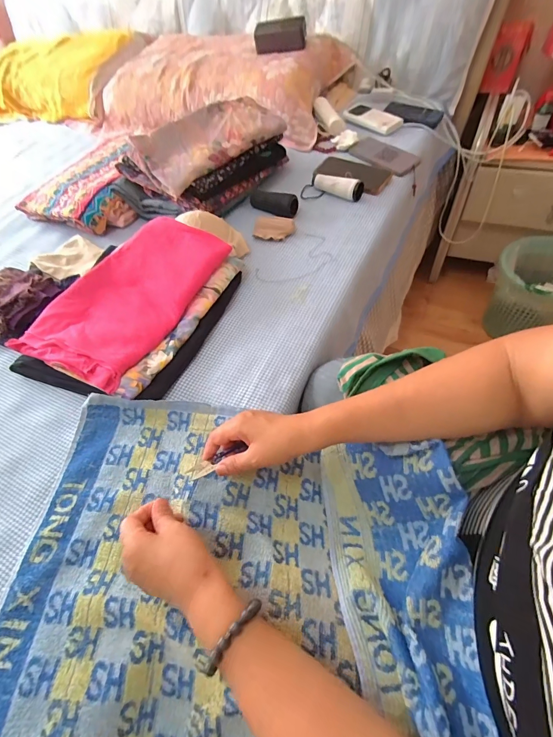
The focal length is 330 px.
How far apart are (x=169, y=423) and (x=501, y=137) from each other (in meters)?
1.177

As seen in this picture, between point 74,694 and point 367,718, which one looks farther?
point 74,694

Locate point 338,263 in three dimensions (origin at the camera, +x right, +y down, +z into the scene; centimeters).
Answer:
(11.5, -19.3, 63.6)

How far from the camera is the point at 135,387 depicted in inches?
17.75

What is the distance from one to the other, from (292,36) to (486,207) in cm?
69.2

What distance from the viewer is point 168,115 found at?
97.0 centimetres

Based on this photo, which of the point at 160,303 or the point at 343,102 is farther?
the point at 343,102

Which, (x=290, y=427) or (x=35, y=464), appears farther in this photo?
(x=35, y=464)

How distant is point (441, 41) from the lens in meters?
0.933

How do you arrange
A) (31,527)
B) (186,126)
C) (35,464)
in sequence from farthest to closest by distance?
(186,126), (35,464), (31,527)

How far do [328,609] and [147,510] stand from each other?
0.698 ft

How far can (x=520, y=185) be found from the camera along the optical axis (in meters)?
0.920

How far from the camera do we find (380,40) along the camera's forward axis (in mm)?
956

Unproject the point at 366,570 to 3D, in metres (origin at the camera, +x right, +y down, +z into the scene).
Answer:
(0.097, 0.220, 0.351)

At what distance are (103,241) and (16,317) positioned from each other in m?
0.258

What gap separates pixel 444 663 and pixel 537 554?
16.7 centimetres

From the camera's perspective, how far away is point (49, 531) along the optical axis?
0.370 m

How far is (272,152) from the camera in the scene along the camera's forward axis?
2.468 feet

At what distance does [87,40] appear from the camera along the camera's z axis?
45.13 inches

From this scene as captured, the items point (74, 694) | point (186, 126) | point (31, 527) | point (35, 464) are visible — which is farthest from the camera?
point (186, 126)

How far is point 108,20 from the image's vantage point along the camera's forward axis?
124.6 cm

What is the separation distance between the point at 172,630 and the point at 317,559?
16.4 centimetres

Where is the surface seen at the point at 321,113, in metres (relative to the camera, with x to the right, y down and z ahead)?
(0.116, -0.661, 0.914)
